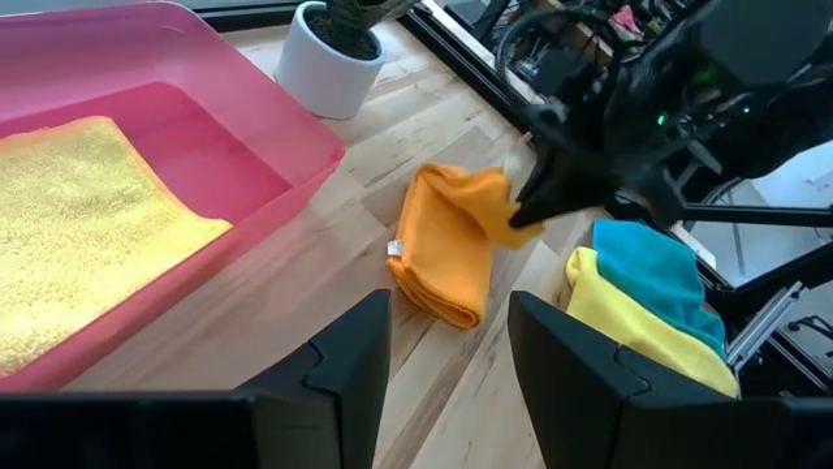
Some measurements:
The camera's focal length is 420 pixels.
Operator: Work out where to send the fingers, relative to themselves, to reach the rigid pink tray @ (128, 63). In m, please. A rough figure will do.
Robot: left: 0.25 m, then up: 0.07 m, then forward: 0.27 m
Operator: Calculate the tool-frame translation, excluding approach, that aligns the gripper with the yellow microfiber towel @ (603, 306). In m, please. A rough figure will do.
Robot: right: 0.18 m, then down: 0.16 m
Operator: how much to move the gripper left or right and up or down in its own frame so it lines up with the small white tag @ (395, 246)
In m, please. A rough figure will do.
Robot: left: 0.03 m, then down: 0.08 m
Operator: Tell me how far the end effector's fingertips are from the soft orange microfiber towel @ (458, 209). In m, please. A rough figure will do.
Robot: about 0.30 m
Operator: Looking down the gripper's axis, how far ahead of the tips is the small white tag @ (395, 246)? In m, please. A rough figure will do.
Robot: about 0.25 m
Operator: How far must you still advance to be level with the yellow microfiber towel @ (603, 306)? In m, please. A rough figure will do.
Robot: about 0.29 m
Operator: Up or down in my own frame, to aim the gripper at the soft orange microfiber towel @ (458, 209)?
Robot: down
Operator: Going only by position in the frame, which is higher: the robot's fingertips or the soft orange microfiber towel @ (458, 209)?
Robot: the soft orange microfiber towel @ (458, 209)
